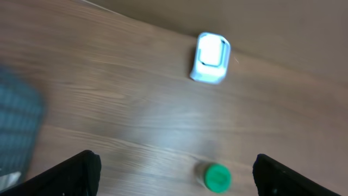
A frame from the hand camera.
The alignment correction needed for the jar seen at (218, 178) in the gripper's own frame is 0.11 m to the right and 0.29 m down.
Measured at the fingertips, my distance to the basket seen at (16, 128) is 0.38 m.
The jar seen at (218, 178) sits 0.42 m from the camera.
